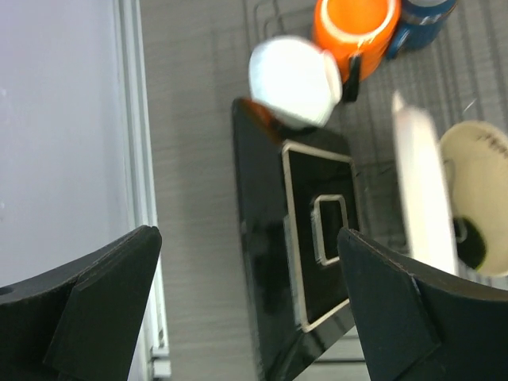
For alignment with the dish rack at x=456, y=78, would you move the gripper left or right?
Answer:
right
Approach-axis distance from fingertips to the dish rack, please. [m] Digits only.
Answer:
0.272
